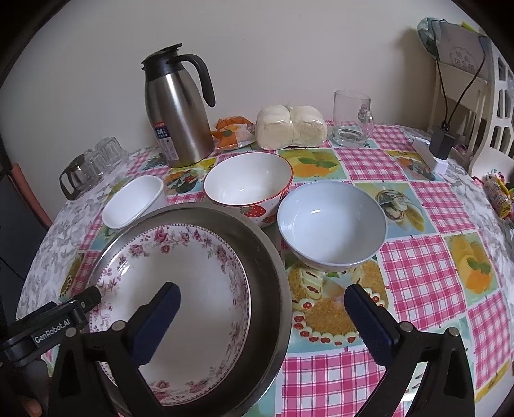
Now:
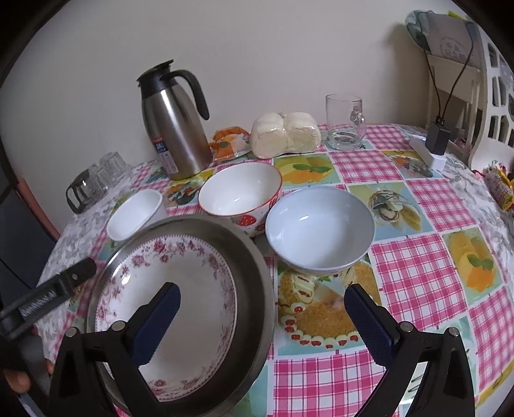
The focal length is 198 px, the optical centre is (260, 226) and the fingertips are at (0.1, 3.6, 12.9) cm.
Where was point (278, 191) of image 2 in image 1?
[289, 183]
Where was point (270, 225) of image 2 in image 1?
[282, 217]
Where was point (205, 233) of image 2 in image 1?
[213, 222]
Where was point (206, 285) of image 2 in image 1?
[212, 279]
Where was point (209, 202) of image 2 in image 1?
[214, 191]
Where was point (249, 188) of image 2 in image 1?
[256, 178]
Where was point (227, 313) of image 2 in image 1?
[237, 309]
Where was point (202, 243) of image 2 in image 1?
[209, 233]
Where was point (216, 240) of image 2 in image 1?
[225, 231]
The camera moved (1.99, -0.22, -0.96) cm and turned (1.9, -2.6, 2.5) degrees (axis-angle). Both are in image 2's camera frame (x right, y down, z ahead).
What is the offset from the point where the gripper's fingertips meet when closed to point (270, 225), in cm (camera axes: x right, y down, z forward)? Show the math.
Same point in image 1: (282, 217)
Lens distortion: small
Without the rotation = (282, 217) rotated by (-1.9, 2.6, -2.5) degrees = (291, 222)
Shift in x = 291 - 270 = 21 px
Pixels from centre = 291 - 260 = 31 px
Depth = (focal length * move right - pixels from centre * move ahead) / shift = (198 * 1.99 - 31 * (-0.96)) / 21 = (394.02 - (-29.76)) / 21 = 423.78 / 21 = 20.2 cm
Right of the camera = (x - centre x) * depth / focal length = (270 - 260) * 20.2 / 198 = 1.0 cm
Down from the camera = (y - centre y) * depth / focal length = (225 - 226) * 20.2 / 198 = -0.1 cm
Offset = (right, down, depth) - fingertips = (1.0, -0.1, 20.2) - (0.1, 3.6, 12.9) = (0.9, -3.7, 7.3) cm
Between the fingers? no
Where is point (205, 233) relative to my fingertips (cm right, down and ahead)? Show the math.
Same point in image 1: (213, 222)
Lens distortion: small
Without the rotation = (213, 222) rotated by (-1.9, 2.6, -2.5) degrees = (222, 230)
Shift in x = 222 - 205 = 17 px
Pixels from centre = 222 - 260 = -38 px
Depth = (focal length * move right - pixels from centre * move ahead) / shift = (198 * 1.99 - (-38) * (-0.96)) / 17 = (394.02 - 36.48) / 17 = 357.54 / 17 = 21.0 cm
Right of the camera = (x - centre x) * depth / focal length = (205 - 260) * 21.0 / 198 = -5.8 cm
Down from the camera = (y - centre y) * depth / focal length = (233 - 226) * 21.0 / 198 = 0.7 cm
Offset = (right, down, depth) - fingertips = (-5.8, 0.7, 21.0) - (0.1, 3.6, 12.9) = (-5.9, -2.9, 8.1) cm
Between the fingers? no
